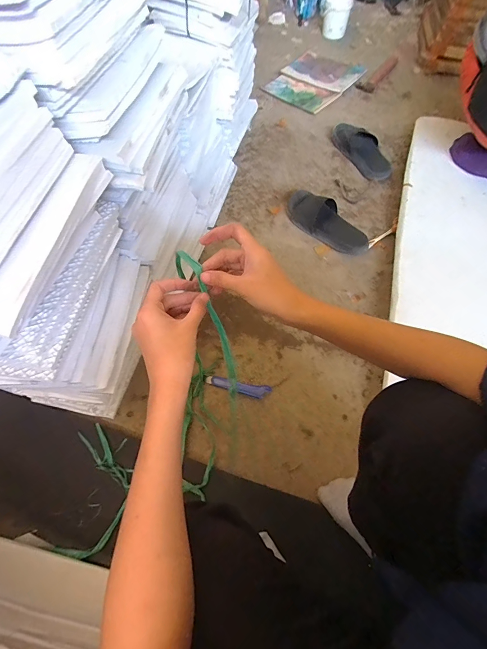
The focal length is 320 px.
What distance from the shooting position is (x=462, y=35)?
113.6 cm

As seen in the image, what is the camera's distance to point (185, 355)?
30.8 cm

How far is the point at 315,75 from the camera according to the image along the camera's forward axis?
1295 millimetres

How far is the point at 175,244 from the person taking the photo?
0.752 meters

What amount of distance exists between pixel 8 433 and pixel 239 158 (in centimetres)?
99.9

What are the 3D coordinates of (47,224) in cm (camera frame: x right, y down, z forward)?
(-24.5, -12.5, 40.3)

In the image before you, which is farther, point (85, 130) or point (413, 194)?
point (413, 194)

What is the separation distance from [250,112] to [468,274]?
857 millimetres

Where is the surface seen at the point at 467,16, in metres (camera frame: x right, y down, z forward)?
(0.785, -1.083, 1.129)

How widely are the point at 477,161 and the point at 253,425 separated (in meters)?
0.948

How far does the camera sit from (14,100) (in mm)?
368

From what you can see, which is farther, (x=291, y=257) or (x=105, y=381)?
(x=291, y=257)

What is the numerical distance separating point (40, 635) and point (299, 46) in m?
2.004

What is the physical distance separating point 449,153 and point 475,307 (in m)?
0.468

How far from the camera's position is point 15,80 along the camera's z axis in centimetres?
36.8

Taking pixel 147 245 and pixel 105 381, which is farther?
pixel 147 245

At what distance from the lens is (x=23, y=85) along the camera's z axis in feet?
1.231

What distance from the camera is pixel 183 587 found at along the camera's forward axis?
244 millimetres

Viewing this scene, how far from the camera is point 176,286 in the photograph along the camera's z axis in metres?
0.352

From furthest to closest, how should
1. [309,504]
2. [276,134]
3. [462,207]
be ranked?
[276,134], [462,207], [309,504]

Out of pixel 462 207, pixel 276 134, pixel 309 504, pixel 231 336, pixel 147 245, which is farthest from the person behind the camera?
pixel 276 134

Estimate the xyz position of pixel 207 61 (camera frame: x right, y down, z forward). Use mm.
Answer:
(-85, -625, 765)

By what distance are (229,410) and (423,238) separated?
68.6 centimetres
